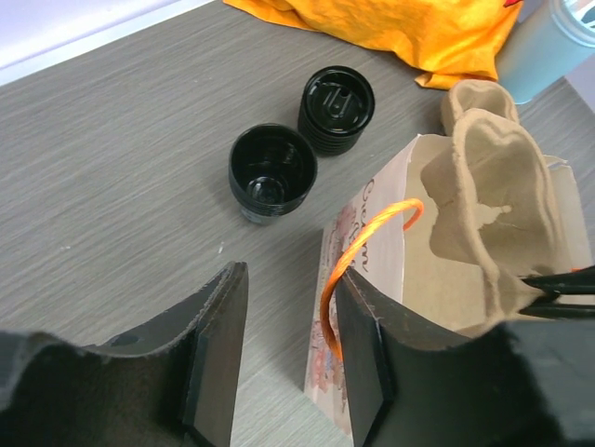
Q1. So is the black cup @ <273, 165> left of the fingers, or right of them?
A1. left

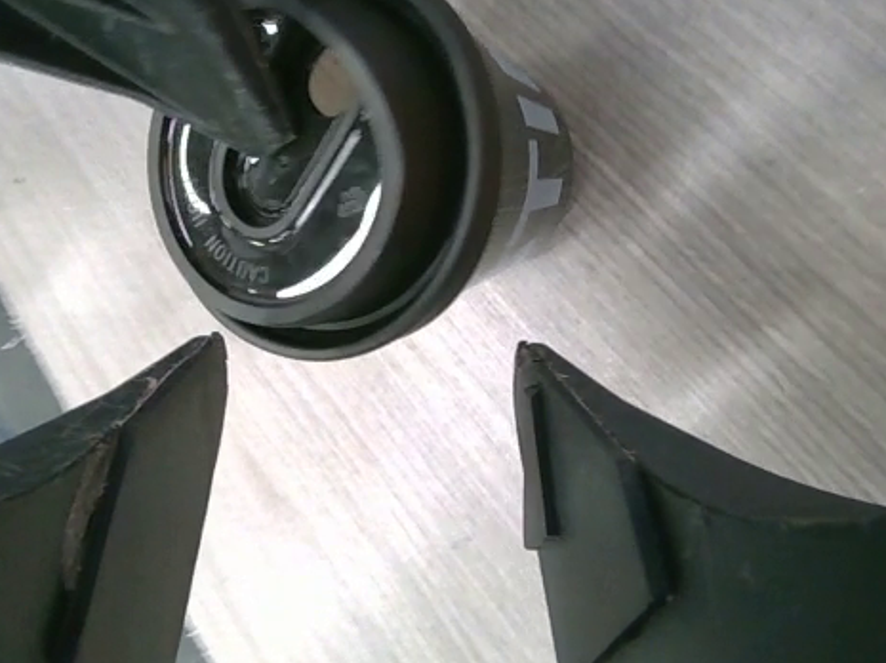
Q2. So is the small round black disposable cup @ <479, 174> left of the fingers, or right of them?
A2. right

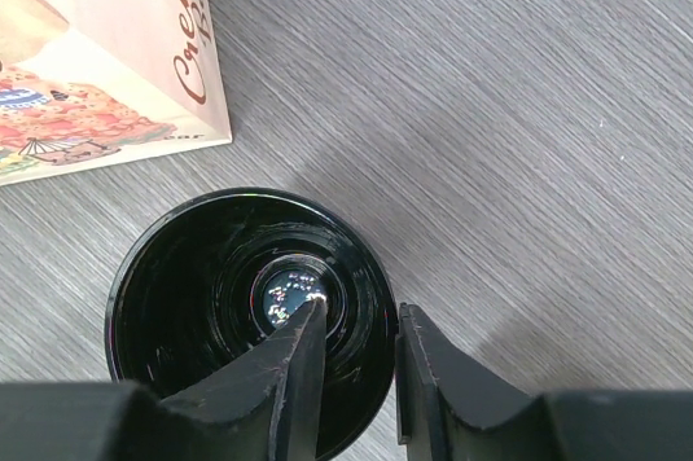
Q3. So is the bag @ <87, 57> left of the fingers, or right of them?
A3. left

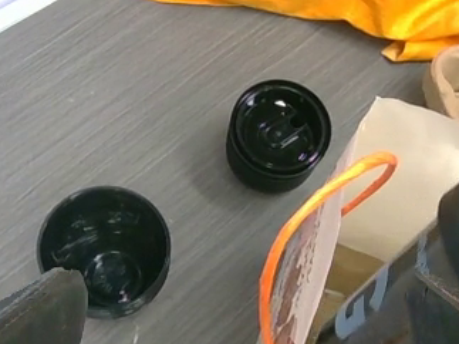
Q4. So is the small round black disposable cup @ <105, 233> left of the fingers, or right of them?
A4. left

